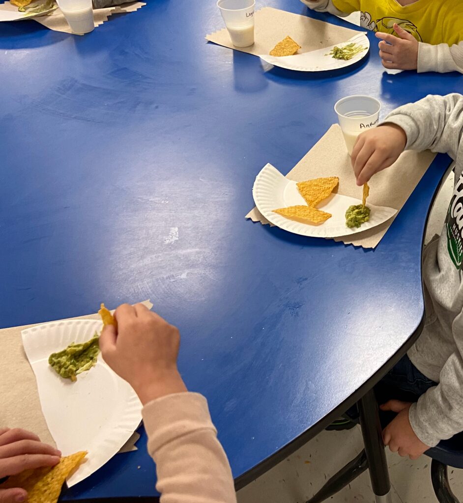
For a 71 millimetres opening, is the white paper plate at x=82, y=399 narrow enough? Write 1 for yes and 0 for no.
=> 0
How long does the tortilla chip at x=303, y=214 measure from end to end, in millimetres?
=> 75
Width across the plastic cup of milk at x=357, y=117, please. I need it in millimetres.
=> 67
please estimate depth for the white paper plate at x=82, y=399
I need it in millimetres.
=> 976
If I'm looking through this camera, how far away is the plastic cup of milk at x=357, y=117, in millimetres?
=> 1226
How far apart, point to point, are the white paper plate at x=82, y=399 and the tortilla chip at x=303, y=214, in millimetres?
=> 376
